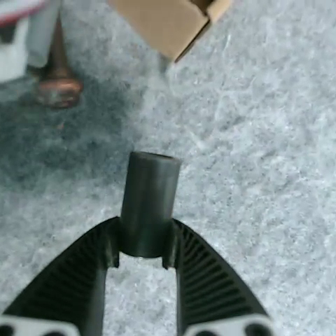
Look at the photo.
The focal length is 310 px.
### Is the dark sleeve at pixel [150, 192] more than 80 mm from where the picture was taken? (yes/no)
Yes

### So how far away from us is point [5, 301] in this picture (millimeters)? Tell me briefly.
I'd say 146 mm.

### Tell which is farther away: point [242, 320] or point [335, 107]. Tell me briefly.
Point [335, 107] is further.

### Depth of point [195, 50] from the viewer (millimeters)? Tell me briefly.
175 mm, roughly.

